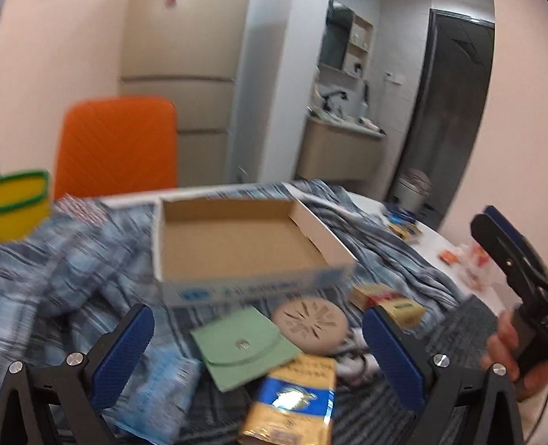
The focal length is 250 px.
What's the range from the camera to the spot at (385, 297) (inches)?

10.4 inches

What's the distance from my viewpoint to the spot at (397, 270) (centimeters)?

36.9 centimeters

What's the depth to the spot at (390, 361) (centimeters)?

7.9 centimeters

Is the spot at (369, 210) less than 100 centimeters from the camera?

Yes

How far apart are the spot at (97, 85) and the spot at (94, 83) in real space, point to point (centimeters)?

2.2 centimeters

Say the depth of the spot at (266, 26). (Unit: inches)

43.9 inches

